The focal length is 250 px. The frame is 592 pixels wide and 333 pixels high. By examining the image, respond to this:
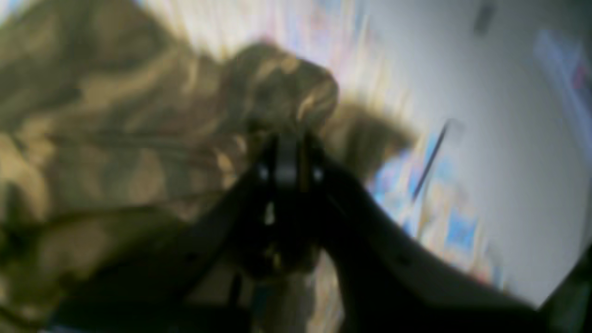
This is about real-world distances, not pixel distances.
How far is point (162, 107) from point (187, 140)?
1.20 inches

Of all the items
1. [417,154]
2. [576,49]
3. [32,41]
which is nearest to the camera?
[32,41]

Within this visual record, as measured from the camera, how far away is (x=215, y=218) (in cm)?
7.3

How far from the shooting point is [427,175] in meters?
0.222

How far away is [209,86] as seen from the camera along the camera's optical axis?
0.184 meters

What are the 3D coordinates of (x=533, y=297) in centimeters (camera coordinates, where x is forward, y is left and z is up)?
(20.8, -19.8, -10.9)

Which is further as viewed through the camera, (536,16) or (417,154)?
(536,16)

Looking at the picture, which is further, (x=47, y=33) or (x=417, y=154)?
(x=417, y=154)

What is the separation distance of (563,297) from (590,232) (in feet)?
0.261

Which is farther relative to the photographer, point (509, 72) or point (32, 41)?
point (509, 72)

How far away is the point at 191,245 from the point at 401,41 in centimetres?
29.1

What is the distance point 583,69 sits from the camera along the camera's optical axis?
326 millimetres

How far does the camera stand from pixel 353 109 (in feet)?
0.733

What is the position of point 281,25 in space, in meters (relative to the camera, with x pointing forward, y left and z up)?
(0.234, 0.013, 0.131)

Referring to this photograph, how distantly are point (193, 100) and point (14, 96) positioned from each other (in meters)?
0.103

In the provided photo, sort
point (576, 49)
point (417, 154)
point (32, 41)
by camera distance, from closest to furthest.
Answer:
point (32, 41)
point (417, 154)
point (576, 49)

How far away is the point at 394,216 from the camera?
0.661 feet

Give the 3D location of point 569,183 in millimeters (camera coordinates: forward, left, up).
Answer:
(259, -284, -17)

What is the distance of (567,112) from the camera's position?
0.964ft

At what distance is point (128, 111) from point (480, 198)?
0.291 metres

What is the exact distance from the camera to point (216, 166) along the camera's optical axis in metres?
0.167

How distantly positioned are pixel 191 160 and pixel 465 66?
0.987 ft

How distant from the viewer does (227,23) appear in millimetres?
218
